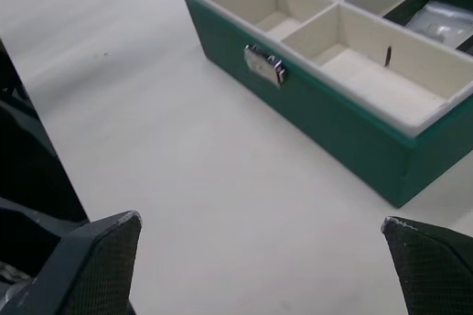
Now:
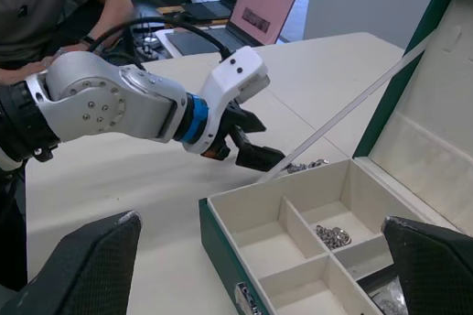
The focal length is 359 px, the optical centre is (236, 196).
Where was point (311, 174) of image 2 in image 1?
out of view
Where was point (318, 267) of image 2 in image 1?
[331, 25]
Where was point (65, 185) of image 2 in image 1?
[54, 59]
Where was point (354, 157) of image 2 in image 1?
out of view
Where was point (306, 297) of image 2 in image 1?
[325, 62]
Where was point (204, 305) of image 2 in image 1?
[224, 103]
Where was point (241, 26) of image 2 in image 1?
out of view
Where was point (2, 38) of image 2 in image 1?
out of view
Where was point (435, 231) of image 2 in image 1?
on the gripper
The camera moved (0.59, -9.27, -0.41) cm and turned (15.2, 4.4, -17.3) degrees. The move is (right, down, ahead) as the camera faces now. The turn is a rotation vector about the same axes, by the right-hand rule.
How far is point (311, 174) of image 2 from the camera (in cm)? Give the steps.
Match in image 1: out of view, so can't triangulate
Estimated depth ≈ 35.5 cm
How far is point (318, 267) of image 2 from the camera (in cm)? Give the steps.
Match in image 1: (331, 25)
Lens distortion: small
Without the rotation = (331, 25) rotated by (-15.2, -4.4, 17.3) degrees = (325, 160)
Disparity in y = 160 − 267 = -107 px
Pixels from centre = 160 − 196 = -36 px
Depth = (focal length × move down − pixels from centre × move ahead) ÷ disparity = (359 × (-9.27) − (-36) × (-0.41)) ÷ (-107) = (-3327.93 − 14.76) ÷ (-107) = -3342.69 ÷ (-107) = 31.2 cm
